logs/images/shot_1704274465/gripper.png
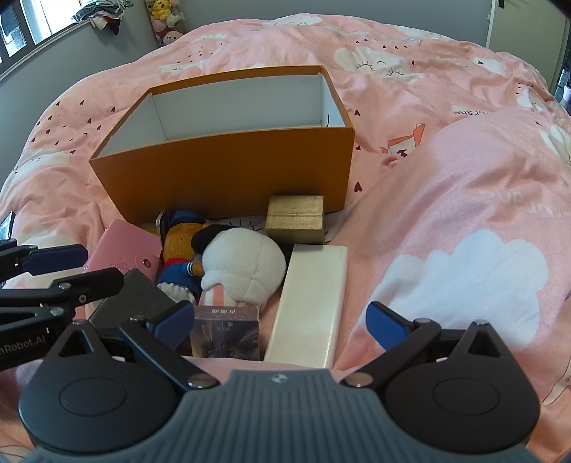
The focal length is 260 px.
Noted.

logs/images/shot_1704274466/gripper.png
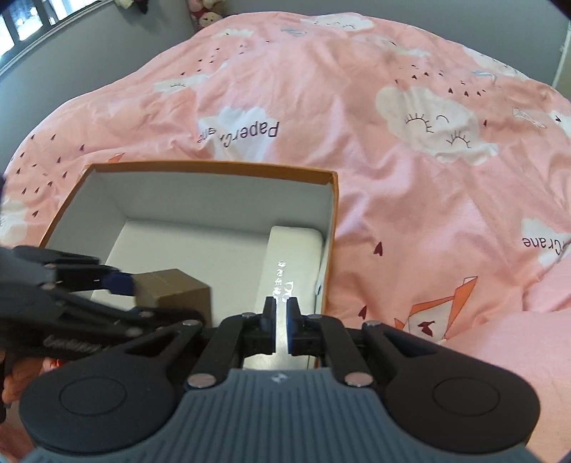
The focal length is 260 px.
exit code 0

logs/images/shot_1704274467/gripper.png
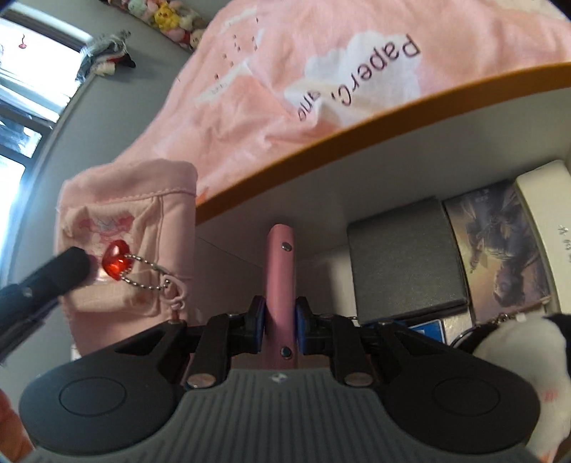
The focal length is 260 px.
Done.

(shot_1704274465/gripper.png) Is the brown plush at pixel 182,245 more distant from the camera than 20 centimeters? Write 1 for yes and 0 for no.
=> 1
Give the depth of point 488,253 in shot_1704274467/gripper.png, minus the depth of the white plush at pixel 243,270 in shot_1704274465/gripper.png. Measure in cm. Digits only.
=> -10.5
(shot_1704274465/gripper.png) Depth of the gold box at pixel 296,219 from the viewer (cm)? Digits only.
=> 27.4
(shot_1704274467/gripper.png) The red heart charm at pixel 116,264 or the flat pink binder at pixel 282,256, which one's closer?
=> red heart charm
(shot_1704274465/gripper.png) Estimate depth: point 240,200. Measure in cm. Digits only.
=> 31.0
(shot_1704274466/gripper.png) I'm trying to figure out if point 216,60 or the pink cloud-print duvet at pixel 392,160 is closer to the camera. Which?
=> pink cloud-print duvet at pixel 392,160
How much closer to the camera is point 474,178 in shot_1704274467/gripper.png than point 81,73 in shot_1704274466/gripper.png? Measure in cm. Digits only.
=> 80.8
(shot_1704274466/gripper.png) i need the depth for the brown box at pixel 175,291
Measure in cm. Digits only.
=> 17.4
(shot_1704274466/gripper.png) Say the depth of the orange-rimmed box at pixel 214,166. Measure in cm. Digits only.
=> 25.2
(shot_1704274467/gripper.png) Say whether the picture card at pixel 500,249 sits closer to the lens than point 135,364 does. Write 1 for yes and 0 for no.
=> 0
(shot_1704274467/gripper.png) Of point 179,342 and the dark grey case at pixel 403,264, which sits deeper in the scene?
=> dark grey case at pixel 403,264
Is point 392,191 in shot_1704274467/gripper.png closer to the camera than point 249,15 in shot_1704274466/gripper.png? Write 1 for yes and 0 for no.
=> 1
